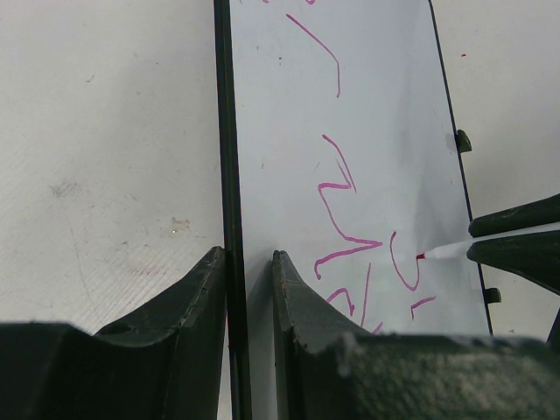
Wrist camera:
Of the two, point (x=59, y=315) and point (x=391, y=219), the farther is point (x=59, y=315).
Along the camera's viewing axis, point (x=443, y=101) is 344 millimeters out.
The distance of point (x=389, y=262) from point (x=391, y=219) is about 26 millimeters.
From point (x=443, y=101) to point (x=38, y=67) it is 354 millimeters.
The straight-line distance between point (x=206, y=386) and point (x=443, y=230) is 243 millimeters.
Along the camera's viewing axis, point (x=38, y=67) is 314 millimeters out.
